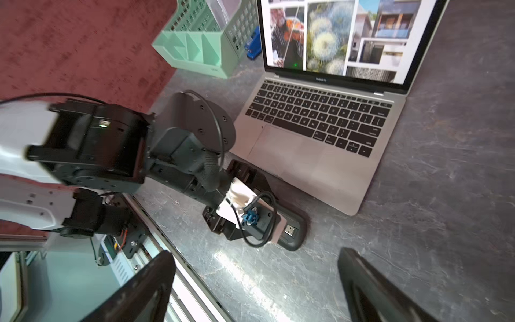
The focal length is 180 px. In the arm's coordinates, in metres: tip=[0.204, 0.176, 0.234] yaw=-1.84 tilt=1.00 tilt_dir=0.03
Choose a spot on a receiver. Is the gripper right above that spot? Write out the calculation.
Receiver: at (290, 231)
Going straight down, the gripper lands at: (314, 257)
Error right in the image ≈ -0.029 m
Error up in the image ≈ 0.034 m
Image right, in the arm's axes = (cos(yaw), sin(yaw)) = (cos(-1.84), sin(-1.84)) = (-0.266, -0.964)
Image up, in the arm's axes = (-sin(yaw), cos(yaw)) = (0.964, -0.266)
Move = error right * image right + error up * image up = -0.029 * (-0.266, -0.964) + 0.034 * (0.964, -0.266) = (0.040, 0.019) m
New position = tip + move = (0.204, 0.176) + (0.040, 0.019) = (0.244, 0.195) m
Length of the move = sqrt(0.040^2 + 0.019^2) = 0.044 m
Lined up (within 0.02 m)? 0.044 >= 0.02, so no
